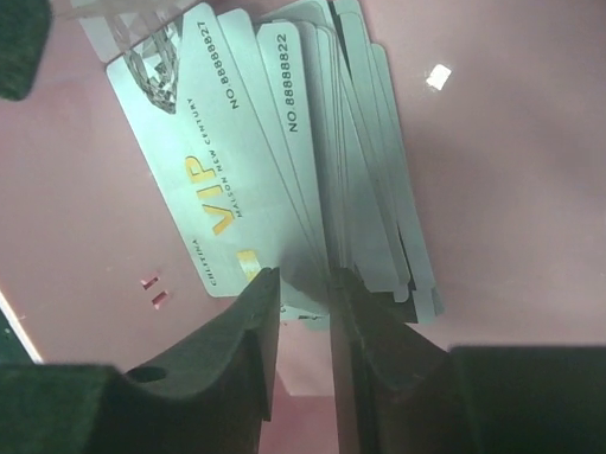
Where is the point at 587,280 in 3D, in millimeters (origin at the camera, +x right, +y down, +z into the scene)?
(77, 14, 138)

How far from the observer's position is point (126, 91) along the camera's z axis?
0.529ft

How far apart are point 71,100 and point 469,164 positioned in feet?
0.38

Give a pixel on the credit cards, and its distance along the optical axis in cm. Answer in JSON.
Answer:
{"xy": [259, 147], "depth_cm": 14.9}

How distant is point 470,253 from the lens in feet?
0.49

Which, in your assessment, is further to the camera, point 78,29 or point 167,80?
point 167,80

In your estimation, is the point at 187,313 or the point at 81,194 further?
the point at 187,313

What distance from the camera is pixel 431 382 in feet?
0.13

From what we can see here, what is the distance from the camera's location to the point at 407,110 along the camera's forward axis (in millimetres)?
139

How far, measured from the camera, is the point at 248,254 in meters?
0.17

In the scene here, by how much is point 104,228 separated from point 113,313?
0.085ft

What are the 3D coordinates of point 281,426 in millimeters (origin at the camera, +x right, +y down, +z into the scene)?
(-7, 70, 182)

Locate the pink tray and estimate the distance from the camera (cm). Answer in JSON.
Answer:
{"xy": [579, 98], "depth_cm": 12.0}

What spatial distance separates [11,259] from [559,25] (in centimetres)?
14.6

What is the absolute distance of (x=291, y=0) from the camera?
0.14 meters

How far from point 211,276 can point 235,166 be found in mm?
45

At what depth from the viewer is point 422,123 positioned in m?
0.14

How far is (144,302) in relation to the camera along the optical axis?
0.17 meters

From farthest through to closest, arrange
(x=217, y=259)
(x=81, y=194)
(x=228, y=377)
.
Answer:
(x=217, y=259), (x=81, y=194), (x=228, y=377)
